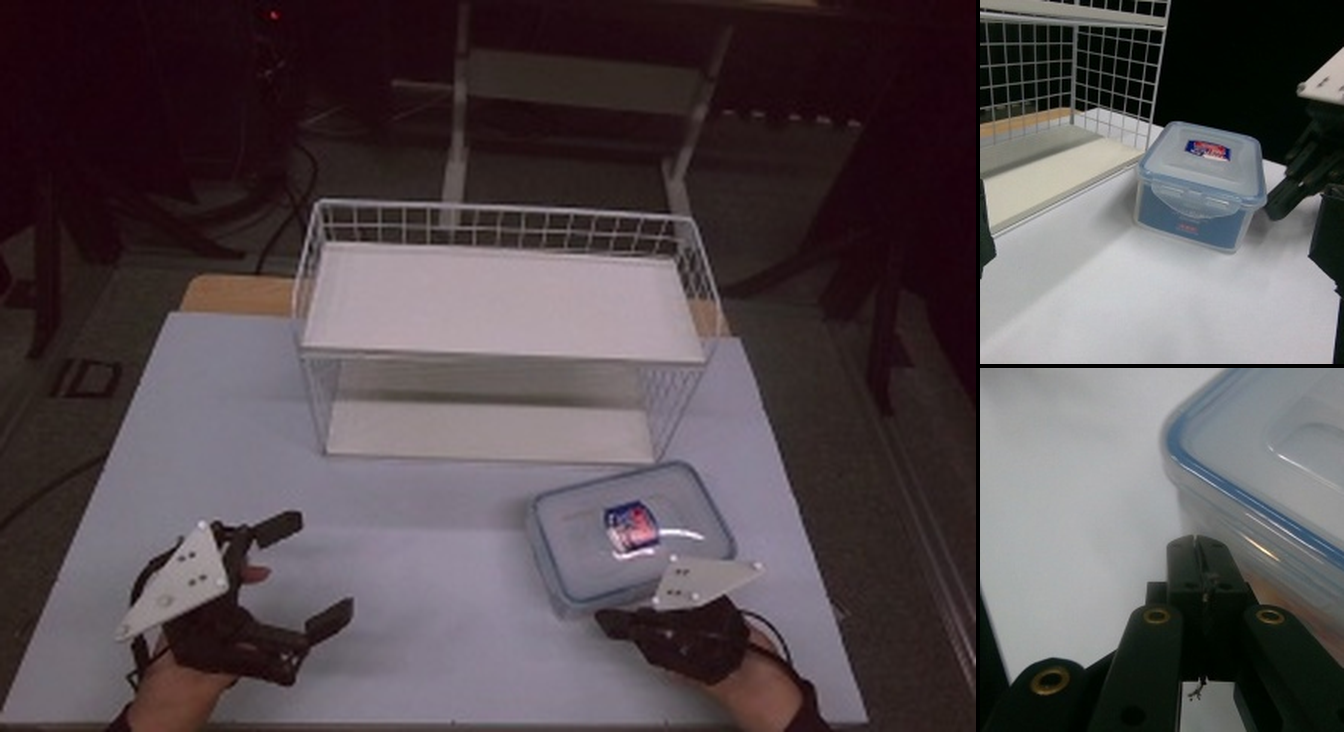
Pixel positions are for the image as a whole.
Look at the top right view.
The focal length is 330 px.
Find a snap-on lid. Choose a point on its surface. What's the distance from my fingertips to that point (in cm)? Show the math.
Where the fingertips would meet: at (1149, 200), depth ≈ 11.2 cm
Snap-on lid: at (1203, 163), depth ≈ 34.5 cm
Ahead = object depth - fingertip depth = 34.5 - 11.2 = 23.3 cm
Right of the fingertips ≈ 7.9 cm
Down from the fingertips ≈ -2.6 cm
Distance = √(ahead² + right² + down²) = √(23.3² + 7.9² + (-2.6)²) = 24.7 cm
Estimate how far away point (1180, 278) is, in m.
0.286
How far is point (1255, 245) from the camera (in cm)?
34.2
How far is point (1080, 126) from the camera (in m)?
0.607
